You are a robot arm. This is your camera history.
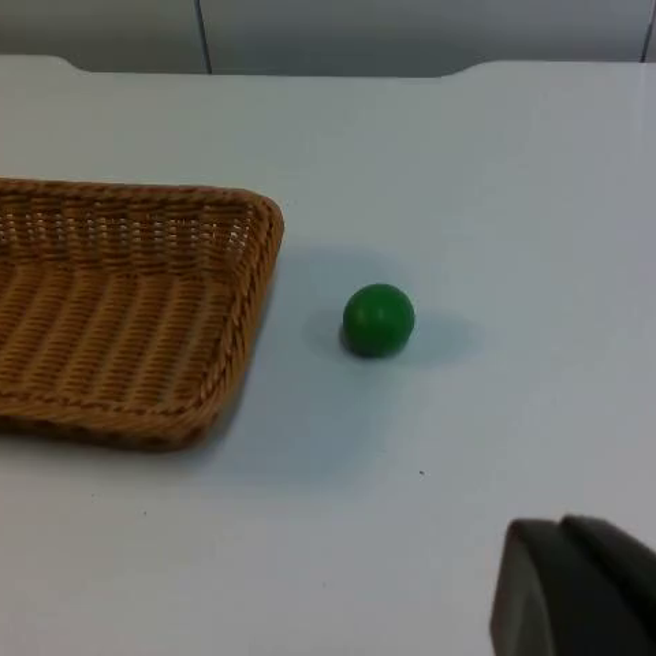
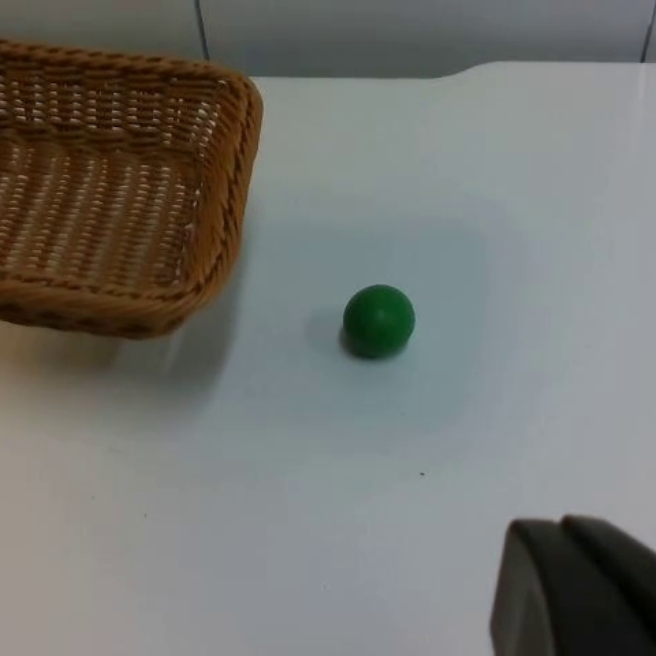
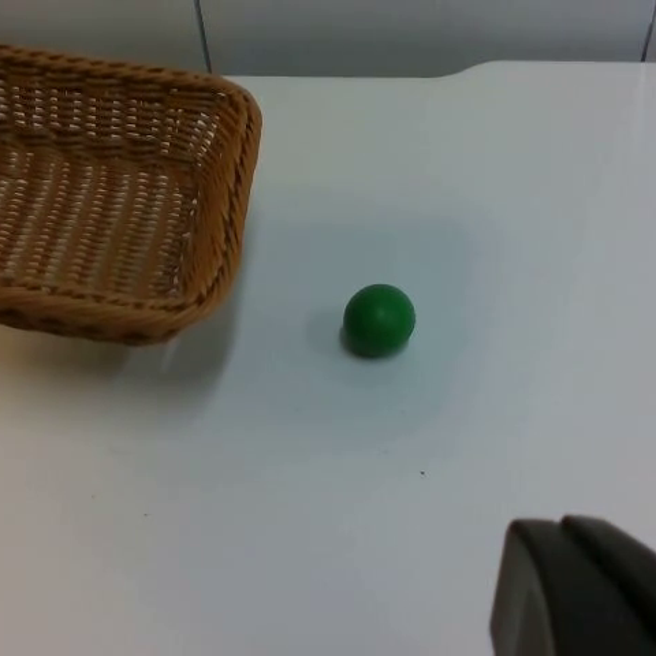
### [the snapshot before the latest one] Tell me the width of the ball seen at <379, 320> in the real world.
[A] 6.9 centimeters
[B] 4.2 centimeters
B

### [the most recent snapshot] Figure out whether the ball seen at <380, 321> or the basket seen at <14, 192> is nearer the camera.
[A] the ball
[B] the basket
A

